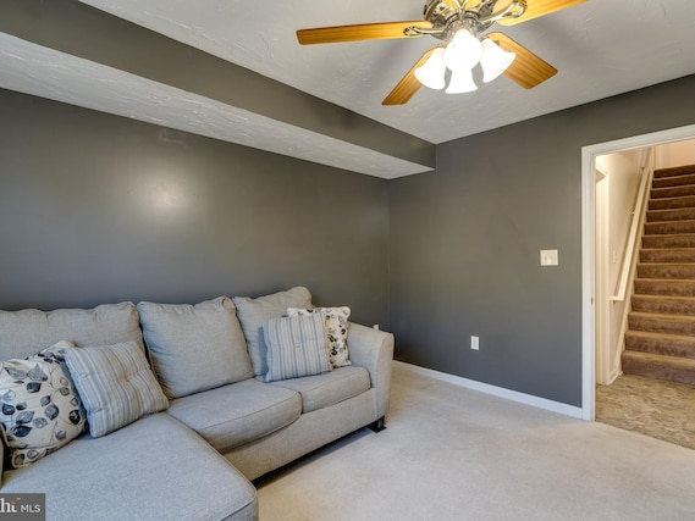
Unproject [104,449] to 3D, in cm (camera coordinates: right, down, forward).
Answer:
(-92, 72, 133)

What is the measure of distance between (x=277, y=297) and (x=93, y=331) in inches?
46.4

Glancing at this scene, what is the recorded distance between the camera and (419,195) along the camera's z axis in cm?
360

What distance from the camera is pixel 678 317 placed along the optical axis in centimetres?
366

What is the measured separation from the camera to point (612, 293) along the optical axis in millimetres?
3564

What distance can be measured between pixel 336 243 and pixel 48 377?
2369 mm

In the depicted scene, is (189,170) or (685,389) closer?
(189,170)

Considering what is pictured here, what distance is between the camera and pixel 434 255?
137 inches

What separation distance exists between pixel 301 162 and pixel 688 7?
253 centimetres

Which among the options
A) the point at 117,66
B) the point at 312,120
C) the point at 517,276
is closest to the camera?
the point at 117,66

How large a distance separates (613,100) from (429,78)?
5.93ft

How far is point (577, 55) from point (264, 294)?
261cm

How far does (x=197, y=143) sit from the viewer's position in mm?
2504

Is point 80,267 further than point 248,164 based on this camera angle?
No

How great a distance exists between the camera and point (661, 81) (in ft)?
7.23

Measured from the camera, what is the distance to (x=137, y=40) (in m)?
1.69

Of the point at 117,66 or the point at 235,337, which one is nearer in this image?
the point at 117,66

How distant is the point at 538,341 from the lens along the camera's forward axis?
2793 millimetres

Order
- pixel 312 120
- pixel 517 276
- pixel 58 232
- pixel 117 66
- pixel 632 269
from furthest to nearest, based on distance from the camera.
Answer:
pixel 632 269, pixel 517 276, pixel 312 120, pixel 58 232, pixel 117 66

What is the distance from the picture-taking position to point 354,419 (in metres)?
2.23

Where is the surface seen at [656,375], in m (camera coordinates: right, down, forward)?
(3.05, 1.13, 3.39)

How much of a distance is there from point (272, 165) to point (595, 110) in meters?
2.48

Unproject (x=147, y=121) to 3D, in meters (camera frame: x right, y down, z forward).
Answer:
(-1.30, -0.90, 2.27)
